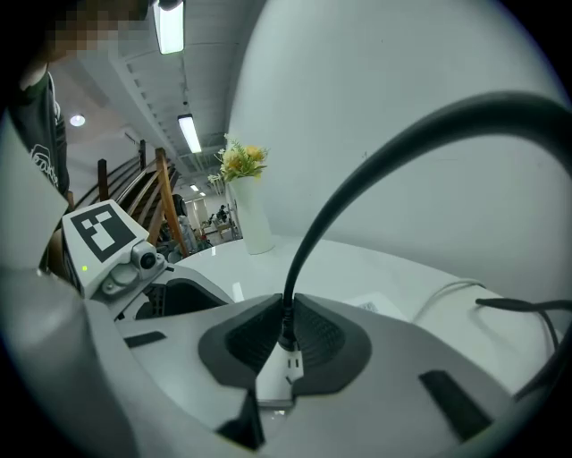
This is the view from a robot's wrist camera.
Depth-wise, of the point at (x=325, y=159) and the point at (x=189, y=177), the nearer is the point at (x=325, y=159).
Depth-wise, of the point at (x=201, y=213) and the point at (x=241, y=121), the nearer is the point at (x=241, y=121).
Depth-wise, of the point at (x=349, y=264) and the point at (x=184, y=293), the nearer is the point at (x=184, y=293).
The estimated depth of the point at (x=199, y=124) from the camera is 182.1 cm.
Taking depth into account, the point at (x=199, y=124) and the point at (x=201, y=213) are 228.0 cm apart.
